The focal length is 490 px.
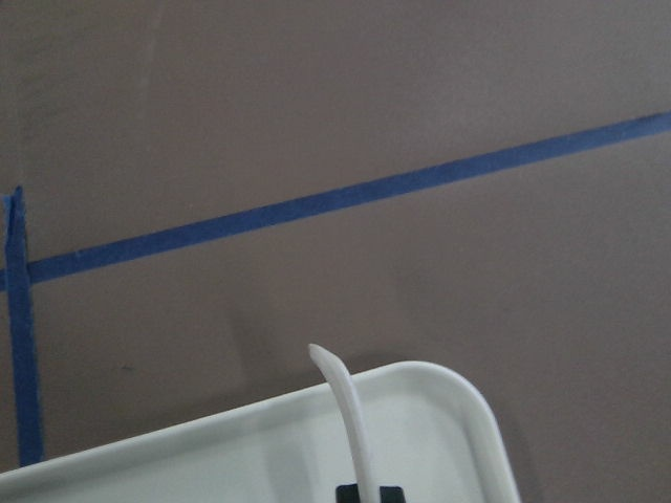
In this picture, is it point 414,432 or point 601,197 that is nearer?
point 414,432

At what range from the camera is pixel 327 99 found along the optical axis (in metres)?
0.24

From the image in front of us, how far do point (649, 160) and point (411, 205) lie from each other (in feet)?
0.39

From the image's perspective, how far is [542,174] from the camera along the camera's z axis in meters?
0.23

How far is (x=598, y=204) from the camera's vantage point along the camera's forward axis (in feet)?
0.75

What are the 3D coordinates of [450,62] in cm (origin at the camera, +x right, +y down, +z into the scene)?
(5.8, -9.7, 24.6)

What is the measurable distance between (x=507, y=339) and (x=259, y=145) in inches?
5.59

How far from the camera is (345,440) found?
0.19 meters

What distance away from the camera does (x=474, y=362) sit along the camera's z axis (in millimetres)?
206

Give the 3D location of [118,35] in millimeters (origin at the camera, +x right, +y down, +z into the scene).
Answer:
(-108, -109, 243)

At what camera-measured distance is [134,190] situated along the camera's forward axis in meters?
0.22

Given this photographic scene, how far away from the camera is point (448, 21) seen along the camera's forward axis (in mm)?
252

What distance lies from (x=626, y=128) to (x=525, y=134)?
51mm

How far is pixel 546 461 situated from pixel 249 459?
0.391 feet

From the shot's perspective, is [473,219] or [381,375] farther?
[473,219]

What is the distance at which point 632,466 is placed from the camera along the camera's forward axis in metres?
0.20

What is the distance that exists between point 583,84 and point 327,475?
0.726 feet

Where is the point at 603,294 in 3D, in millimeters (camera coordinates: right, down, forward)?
(119, 18, 216)

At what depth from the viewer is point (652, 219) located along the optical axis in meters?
0.23

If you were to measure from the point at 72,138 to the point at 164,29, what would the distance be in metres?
0.07
